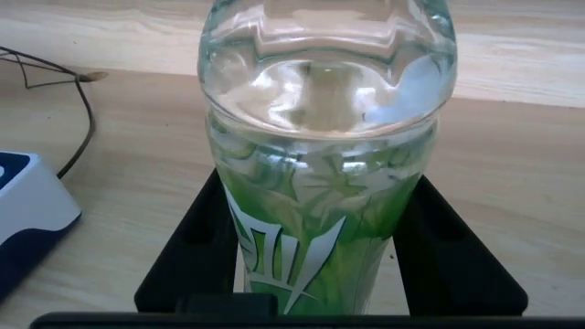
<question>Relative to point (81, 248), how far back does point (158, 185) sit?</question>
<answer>5.6cm</answer>
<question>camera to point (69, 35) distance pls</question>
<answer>54.0cm</answer>
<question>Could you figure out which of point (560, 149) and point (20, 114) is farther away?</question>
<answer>Point (20, 114)</answer>
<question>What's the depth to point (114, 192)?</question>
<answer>29.2cm</answer>
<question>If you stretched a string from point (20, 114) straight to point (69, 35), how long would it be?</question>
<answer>19.8cm</answer>
